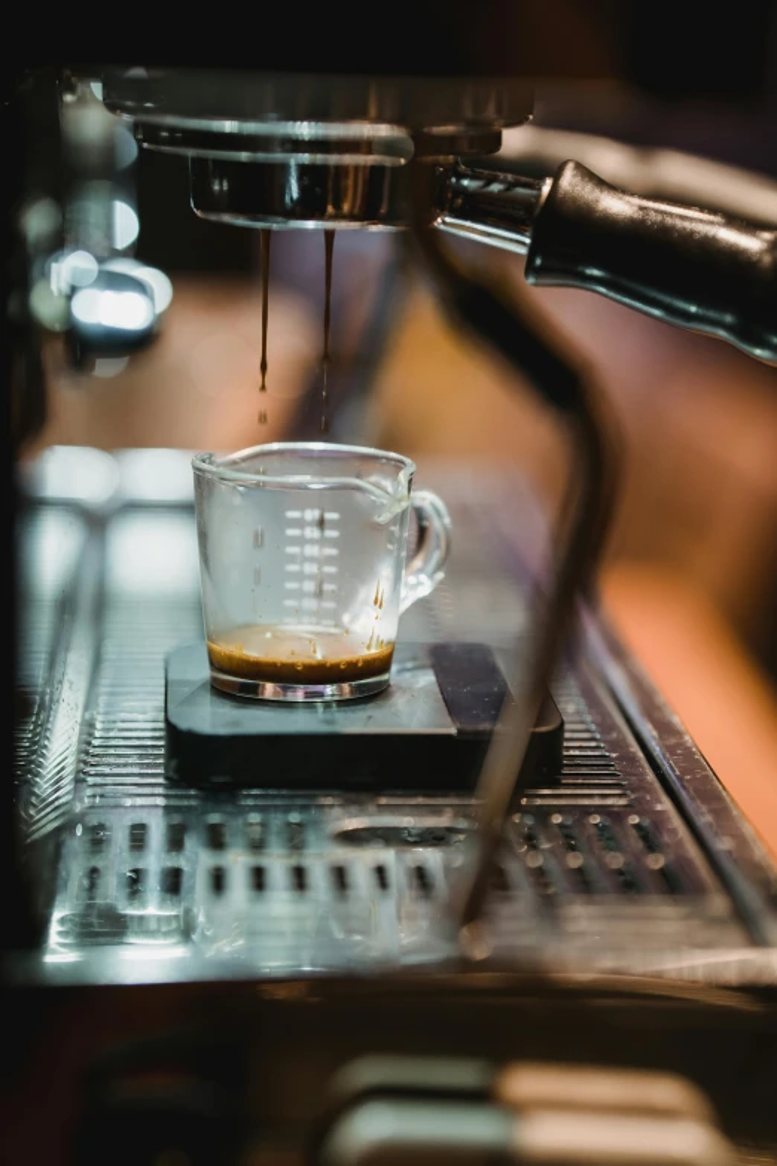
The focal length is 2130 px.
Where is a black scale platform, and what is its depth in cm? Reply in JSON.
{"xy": [350, 731], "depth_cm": 60.3}
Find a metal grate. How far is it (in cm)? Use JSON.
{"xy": [346, 848], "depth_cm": 57.2}
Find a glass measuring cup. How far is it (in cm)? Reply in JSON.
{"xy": [311, 565], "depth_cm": 63.8}
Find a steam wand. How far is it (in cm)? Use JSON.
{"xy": [570, 536], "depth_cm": 53.1}
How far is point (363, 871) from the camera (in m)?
0.56
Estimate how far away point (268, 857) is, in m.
0.56
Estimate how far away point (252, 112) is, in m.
0.52
